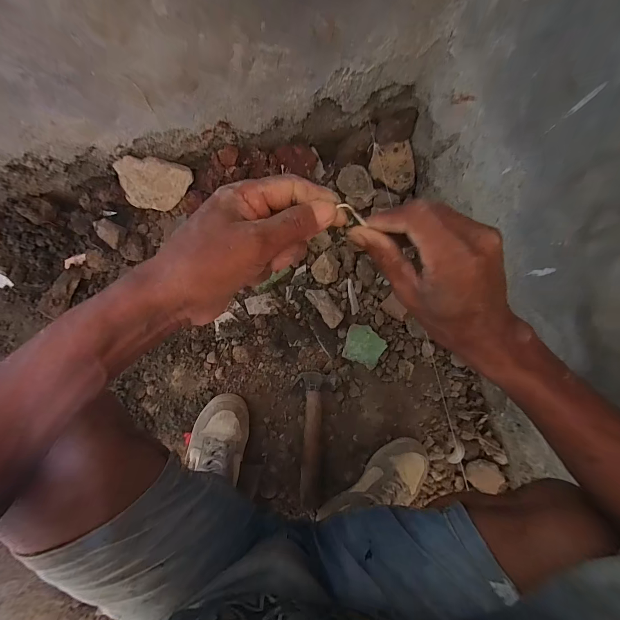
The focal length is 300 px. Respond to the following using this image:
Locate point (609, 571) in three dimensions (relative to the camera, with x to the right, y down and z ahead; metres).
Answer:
(0.199, 0.173, 0.201)

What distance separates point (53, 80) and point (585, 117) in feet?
1.971

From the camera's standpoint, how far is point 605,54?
27.1 cm

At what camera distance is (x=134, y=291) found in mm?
175

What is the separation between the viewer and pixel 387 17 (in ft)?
1.340

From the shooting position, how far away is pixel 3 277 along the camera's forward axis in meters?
0.603

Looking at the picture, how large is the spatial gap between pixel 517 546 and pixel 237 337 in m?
0.505

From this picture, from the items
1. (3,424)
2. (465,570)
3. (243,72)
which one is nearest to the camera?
(3,424)

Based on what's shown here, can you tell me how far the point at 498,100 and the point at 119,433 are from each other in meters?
0.573

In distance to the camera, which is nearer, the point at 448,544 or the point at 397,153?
the point at 448,544

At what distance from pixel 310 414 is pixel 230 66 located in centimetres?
58.6

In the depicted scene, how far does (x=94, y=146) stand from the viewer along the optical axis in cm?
50.2

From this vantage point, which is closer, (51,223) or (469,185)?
(469,185)

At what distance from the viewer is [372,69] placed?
0.488 meters

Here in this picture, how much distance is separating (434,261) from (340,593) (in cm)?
39.0

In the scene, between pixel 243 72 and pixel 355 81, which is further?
pixel 355 81

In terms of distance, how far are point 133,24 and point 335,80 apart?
0.290m

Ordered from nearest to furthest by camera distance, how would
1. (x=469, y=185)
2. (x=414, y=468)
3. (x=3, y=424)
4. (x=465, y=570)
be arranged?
(x=3, y=424)
(x=465, y=570)
(x=469, y=185)
(x=414, y=468)

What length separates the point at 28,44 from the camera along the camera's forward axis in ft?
1.092

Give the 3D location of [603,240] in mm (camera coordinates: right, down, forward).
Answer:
(307, -73, 318)

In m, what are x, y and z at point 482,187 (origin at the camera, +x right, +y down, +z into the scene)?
(0.265, -0.187, 0.467)

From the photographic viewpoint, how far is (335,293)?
64.0cm

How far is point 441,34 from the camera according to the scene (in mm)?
448
